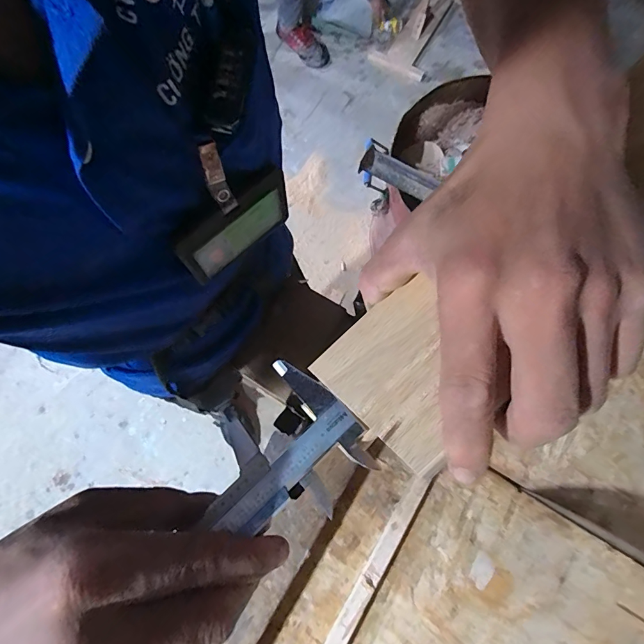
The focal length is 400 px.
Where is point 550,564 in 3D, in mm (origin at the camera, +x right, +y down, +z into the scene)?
(293, 311, 517)

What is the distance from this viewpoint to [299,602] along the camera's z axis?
19.82 inches

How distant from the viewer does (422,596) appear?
506 mm

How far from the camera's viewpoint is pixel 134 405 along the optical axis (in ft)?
4.170

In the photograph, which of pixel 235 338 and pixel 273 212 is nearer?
pixel 273 212

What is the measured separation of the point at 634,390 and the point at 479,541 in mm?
312

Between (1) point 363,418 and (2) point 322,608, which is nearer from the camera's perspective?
(1) point 363,418

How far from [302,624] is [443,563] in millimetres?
192

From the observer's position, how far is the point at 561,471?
0.550 m

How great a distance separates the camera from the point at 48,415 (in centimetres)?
127.8

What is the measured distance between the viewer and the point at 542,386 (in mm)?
135

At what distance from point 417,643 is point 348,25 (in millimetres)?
2151

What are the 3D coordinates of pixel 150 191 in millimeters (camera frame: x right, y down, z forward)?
(-101, -77, 237)

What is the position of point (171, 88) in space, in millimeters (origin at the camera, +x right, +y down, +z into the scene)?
(-78, -121, 208)

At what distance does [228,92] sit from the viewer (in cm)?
22.5

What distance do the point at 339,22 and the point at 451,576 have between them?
206.2cm

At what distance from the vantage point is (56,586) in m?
0.131

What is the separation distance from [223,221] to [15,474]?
139.8 centimetres

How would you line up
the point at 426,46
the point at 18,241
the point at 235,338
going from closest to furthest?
the point at 18,241 < the point at 235,338 < the point at 426,46

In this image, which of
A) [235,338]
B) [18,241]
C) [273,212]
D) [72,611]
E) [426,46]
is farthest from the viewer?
[426,46]

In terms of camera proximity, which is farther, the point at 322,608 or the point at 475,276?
the point at 322,608

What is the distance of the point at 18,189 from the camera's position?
18.3 cm

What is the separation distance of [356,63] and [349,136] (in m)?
0.400
